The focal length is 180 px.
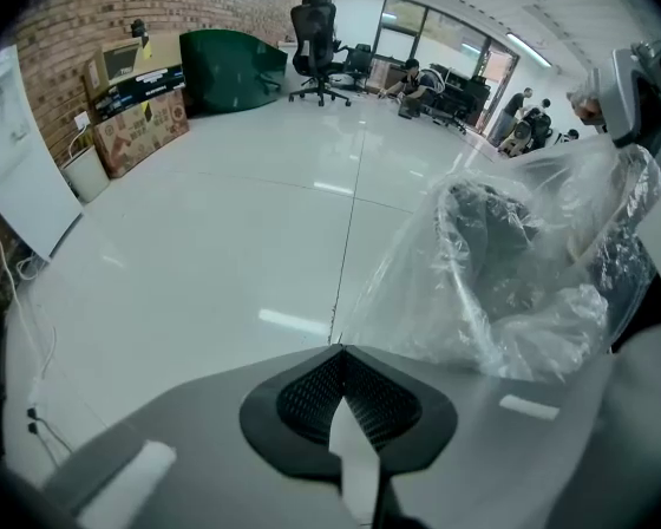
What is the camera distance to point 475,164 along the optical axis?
4.007 feet

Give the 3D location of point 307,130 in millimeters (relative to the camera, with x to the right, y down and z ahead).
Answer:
(-152, -831, 948)

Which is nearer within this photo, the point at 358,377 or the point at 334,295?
the point at 358,377

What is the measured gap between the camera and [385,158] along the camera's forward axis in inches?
32.75

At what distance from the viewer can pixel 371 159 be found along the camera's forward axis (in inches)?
31.09

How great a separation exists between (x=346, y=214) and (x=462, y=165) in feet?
4.17

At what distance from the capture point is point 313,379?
7.8 cm

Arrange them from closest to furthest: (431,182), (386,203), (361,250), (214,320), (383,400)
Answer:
1. (383,400)
2. (214,320)
3. (361,250)
4. (386,203)
5. (431,182)

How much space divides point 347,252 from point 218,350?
13.98 inches

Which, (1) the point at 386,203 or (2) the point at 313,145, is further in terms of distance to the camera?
(2) the point at 313,145

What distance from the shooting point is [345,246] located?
45.9 centimetres

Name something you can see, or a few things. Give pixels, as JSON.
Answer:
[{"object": "clear trash bag", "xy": [528, 308]}]

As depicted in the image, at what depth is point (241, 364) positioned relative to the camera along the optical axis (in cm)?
28.3

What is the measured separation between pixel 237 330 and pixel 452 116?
15.055ft

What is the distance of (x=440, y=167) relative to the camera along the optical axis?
93.0 centimetres

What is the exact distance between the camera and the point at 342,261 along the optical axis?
1.416 feet

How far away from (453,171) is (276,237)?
119.6cm

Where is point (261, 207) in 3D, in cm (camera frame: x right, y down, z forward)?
(-20.8, -17.1, 50.5)
